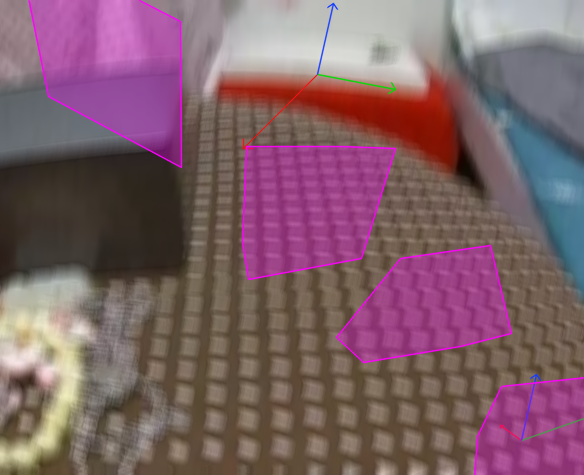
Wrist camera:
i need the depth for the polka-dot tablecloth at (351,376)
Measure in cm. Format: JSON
{"estimate_cm": 19.7}
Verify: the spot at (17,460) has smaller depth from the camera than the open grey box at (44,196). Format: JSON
{"estimate": true}
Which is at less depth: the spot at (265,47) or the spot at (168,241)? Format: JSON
{"estimate": "spot at (168,241)"}
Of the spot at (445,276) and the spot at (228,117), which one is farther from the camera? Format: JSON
{"estimate": "spot at (228,117)"}
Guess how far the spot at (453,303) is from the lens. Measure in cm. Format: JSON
{"estimate_cm": 23.3}
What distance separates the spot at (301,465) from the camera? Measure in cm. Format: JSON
{"estimate_cm": 16.5}
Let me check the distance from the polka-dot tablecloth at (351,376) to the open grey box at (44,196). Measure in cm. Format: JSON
{"estimate_cm": 14.3}
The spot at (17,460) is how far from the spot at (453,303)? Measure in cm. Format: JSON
{"estimate_cm": 19.2}
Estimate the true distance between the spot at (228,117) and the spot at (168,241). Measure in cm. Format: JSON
{"estimate_cm": 16.1}
